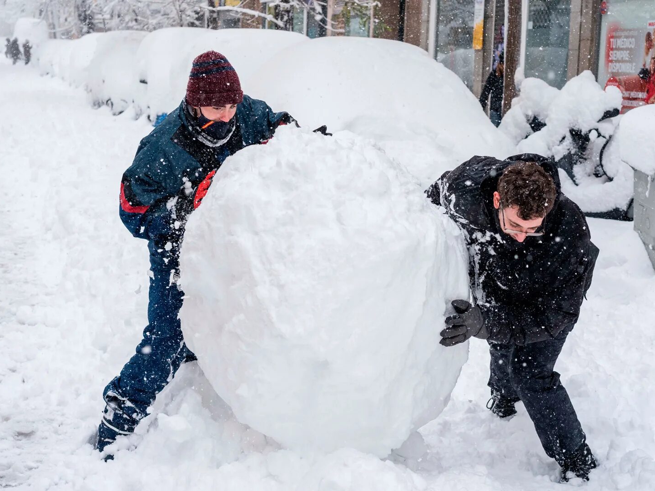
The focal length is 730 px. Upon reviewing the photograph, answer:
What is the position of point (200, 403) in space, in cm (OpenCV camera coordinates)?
(-54, 67, 310)

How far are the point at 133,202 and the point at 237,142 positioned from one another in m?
0.56

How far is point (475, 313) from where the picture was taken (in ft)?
8.70

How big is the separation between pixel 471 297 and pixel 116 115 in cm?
1536

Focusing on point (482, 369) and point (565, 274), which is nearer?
point (565, 274)

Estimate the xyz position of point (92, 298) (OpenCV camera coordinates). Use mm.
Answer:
(-1699, 379, 5219)

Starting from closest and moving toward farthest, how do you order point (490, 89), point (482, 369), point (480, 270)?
point (480, 270), point (482, 369), point (490, 89)

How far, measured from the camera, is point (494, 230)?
292cm

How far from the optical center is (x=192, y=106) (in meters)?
3.05

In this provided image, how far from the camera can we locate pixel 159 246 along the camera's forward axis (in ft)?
9.77

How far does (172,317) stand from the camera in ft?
10.1

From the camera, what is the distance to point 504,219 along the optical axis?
2.66 m

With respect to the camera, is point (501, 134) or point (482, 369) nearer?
point (482, 369)

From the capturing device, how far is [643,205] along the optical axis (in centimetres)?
595

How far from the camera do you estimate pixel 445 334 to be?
2.60 m

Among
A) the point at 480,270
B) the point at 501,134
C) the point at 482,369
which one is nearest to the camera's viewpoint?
the point at 480,270

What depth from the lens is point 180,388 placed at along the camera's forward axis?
10.9ft

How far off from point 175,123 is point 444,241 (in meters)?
1.25

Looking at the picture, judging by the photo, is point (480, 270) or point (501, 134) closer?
point (480, 270)

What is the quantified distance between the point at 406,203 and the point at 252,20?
517 inches

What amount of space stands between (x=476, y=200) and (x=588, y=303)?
2.74 meters

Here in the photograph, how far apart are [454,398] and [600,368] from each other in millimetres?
963

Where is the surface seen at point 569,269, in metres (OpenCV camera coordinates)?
(0.93, 0.09, 2.81)
